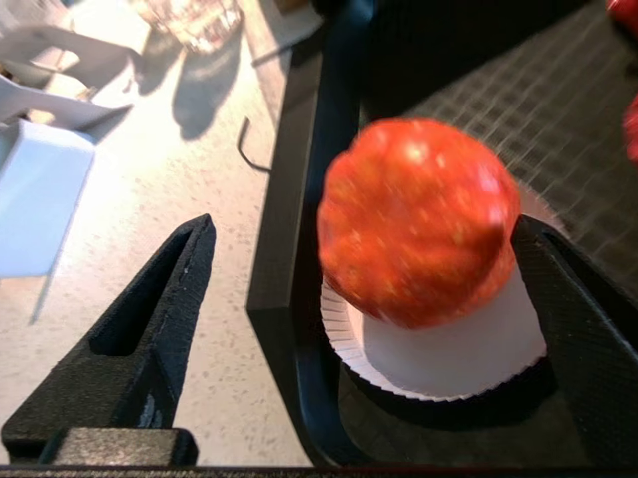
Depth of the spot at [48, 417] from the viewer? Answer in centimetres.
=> 6.6 centimetres
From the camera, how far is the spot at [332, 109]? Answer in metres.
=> 0.248 metres
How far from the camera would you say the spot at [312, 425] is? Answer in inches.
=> 7.8 inches
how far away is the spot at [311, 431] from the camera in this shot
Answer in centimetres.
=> 19.7 centimetres
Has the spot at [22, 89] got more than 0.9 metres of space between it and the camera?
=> nope
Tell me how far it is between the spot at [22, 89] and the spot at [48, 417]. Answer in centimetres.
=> 44.6 centimetres
